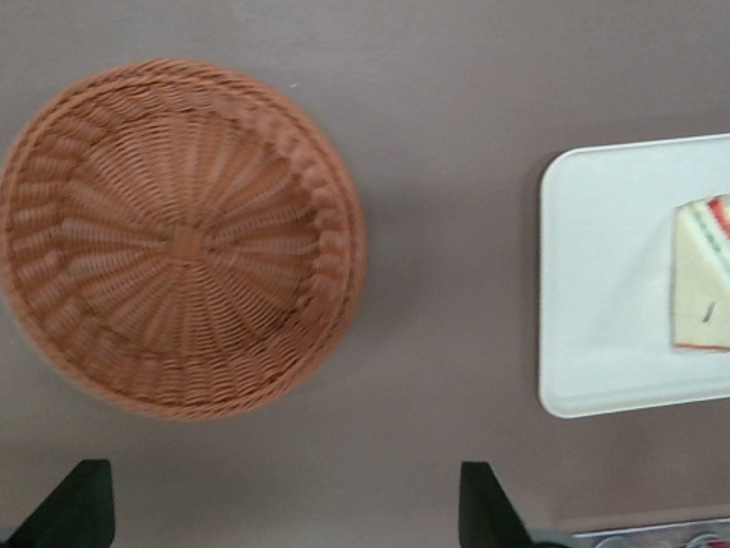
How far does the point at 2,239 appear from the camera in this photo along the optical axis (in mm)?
439

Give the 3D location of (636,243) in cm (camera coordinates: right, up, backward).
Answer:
(25.4, 2.8, -56.5)

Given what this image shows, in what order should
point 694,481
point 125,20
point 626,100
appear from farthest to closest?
point 694,481, point 626,100, point 125,20

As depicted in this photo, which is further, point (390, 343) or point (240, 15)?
point (390, 343)

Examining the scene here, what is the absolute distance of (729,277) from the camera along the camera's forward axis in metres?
0.517

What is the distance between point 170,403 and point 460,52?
38.7 cm

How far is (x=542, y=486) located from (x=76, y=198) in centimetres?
53.9

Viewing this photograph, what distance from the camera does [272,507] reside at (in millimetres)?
599

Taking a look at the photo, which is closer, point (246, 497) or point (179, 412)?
point (179, 412)

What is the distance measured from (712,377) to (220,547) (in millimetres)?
538

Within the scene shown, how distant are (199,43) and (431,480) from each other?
0.471m

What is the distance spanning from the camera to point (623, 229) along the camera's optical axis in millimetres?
559

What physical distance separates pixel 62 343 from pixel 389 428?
0.313m

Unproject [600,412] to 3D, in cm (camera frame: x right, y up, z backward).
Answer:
(23.7, -14.0, -60.5)

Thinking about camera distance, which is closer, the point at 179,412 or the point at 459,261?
the point at 179,412

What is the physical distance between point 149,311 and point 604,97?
44.2 cm

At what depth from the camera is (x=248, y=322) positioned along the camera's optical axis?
1.722 ft

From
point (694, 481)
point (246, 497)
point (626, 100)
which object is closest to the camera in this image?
point (626, 100)

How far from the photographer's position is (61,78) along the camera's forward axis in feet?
1.521

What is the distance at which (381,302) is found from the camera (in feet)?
1.807

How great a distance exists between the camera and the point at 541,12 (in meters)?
0.498

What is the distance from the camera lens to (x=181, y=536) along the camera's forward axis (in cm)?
59.6

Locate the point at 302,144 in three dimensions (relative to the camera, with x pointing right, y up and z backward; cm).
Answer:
(-4.9, 9.9, -45.4)
